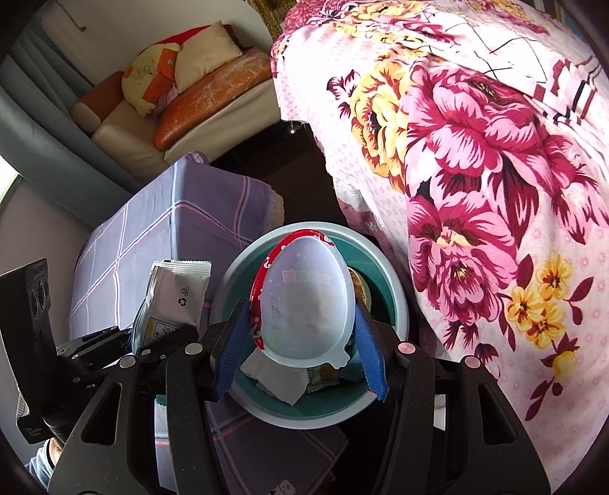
Prompt: I want to know how far the surface at 213,109 is from the surface at 275,237. (in mm) Roughly is fine.
Response: Around 817 mm, point to point.

Prompt: Compute the depth of the surface at 213,109 in camera coordinates. (in mm) Roughly is fine.
Response: Its depth is about 800 mm.

Prompt: In this picture, how far from the camera is the surface at 237,51? (in mm) Roughly is fine.
Response: Roughly 907 mm.

Prompt: Which is closer: the surface at 454,87, the surface at 275,237?
Response: The surface at 454,87 sits closer.

Prompt: Give an estimate of the distance between the surface at 454,87 and the surface at 170,352. (in mm) Roughly is fine.
Response: They're about 298 mm apart.

Prompt: From where this photo was taken, how far away is the surface at 392,272? (in mm) Roughly is fine.
Response: Somewhere near 215 mm.

Prompt: What's the depth to the surface at 440,172? (in mm) Roughly is fine.
Response: The depth is 134 mm.

Prompt: camera to the surface at 170,352 distance pls
(in mm) Roughly is fine.
Response: 139 mm or so.

